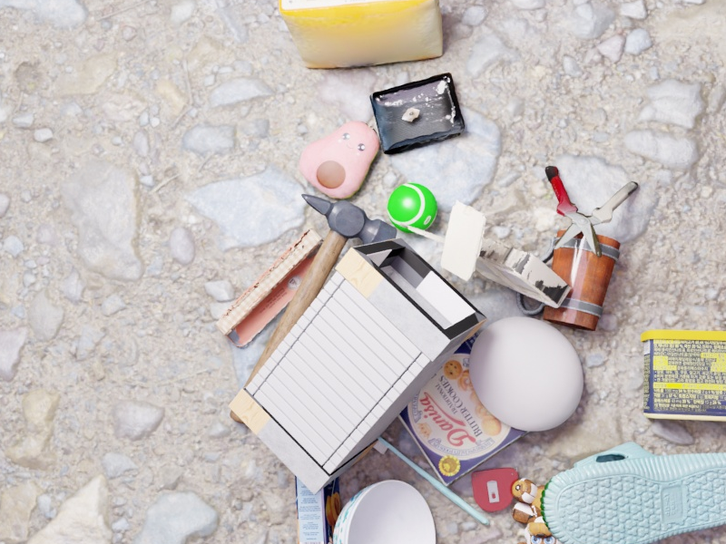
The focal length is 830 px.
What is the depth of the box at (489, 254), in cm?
98.5
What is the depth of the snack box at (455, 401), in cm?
104.8
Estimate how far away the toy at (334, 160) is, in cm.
111.0
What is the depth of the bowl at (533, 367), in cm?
101.3
